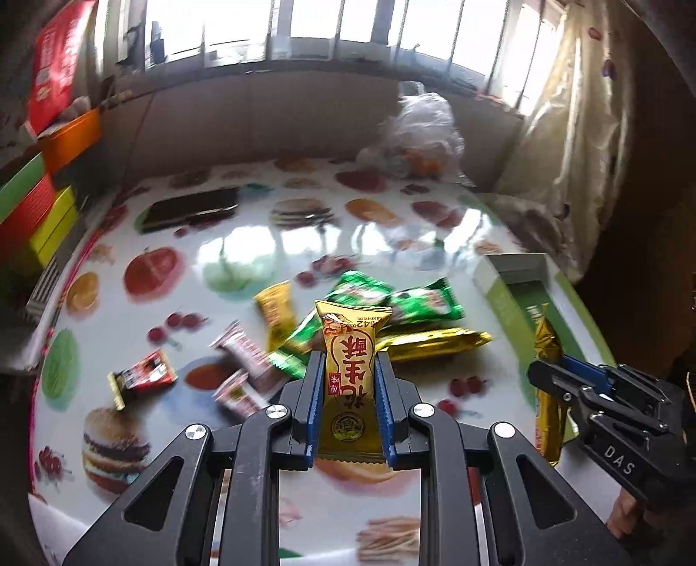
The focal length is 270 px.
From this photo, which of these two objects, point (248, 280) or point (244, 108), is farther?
point (244, 108)

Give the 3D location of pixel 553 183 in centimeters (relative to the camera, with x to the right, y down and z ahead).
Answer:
(59.5, -31.6, 55.4)

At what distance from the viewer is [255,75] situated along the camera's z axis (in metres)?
0.38

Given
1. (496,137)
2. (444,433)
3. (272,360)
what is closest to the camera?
(444,433)

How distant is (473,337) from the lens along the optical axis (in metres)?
0.23

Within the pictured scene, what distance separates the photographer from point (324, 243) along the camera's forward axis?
0.33m

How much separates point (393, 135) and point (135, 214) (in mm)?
485

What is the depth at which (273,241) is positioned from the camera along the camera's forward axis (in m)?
0.32

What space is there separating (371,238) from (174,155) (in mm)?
458

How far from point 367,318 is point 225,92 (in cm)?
55.1

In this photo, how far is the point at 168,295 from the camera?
0.25 metres

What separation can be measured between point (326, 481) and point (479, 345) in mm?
184

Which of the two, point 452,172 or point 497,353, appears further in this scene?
point 452,172

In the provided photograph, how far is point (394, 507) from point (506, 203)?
727mm

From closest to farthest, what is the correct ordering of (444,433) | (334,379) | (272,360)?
(444,433), (334,379), (272,360)

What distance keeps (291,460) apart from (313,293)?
217 millimetres

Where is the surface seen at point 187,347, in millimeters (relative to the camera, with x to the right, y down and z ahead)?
(-148, 50, 215)

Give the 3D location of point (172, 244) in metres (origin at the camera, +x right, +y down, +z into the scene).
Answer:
(-0.233, -0.065, 0.301)

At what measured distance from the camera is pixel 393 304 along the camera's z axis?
25.8 cm

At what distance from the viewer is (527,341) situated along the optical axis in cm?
23.4

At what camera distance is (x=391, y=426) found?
72 millimetres

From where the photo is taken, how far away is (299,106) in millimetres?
450
